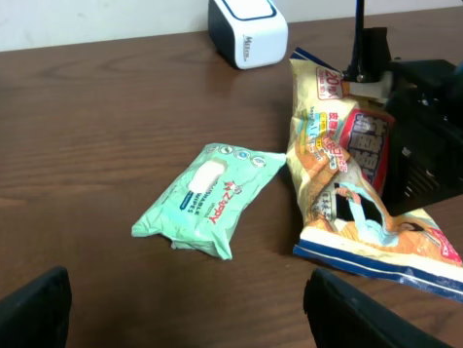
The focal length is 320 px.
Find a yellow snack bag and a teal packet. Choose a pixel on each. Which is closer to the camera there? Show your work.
Yellow snack bag: pixel (379, 246), depth ≈ 21.1 cm
Teal packet: pixel (194, 214), depth ≈ 24.4 cm
Comparison: 21.1 < 24.4
Closer to the camera: yellow snack bag
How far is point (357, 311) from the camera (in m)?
0.07
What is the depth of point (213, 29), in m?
0.50
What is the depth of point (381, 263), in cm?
20.9
